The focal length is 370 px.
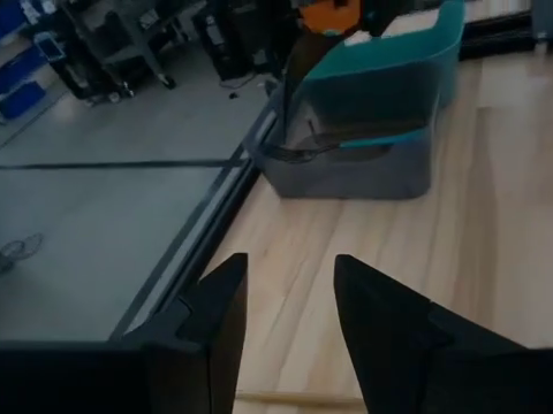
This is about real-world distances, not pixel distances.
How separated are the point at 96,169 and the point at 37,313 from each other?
123.1 centimetres

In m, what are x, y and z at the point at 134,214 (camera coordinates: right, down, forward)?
(-0.816, 0.043, 2.105)

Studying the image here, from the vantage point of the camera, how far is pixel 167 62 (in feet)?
12.763

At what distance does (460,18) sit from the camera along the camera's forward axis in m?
0.444

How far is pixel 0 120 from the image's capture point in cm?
469.4

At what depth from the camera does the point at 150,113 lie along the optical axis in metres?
3.102

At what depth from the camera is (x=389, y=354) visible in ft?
0.239

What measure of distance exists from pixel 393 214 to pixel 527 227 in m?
0.110

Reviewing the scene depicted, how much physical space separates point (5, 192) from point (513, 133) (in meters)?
3.677

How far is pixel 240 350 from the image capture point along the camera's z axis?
9.2 cm

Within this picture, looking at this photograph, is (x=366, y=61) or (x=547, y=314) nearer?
(x=547, y=314)

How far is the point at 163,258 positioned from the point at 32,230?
1268 mm

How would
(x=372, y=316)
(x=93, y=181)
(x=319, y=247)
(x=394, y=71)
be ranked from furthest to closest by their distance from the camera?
1. (x=93, y=181)
2. (x=394, y=71)
3. (x=319, y=247)
4. (x=372, y=316)

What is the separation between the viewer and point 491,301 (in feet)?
0.923

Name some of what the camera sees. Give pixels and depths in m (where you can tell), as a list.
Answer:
- grey bin (355, 161): 0.364 m
- teal bin (399, 59)

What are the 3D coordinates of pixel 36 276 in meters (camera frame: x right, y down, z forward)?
(-1.346, 0.390, 2.025)

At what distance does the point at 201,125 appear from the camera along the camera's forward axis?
2602 mm
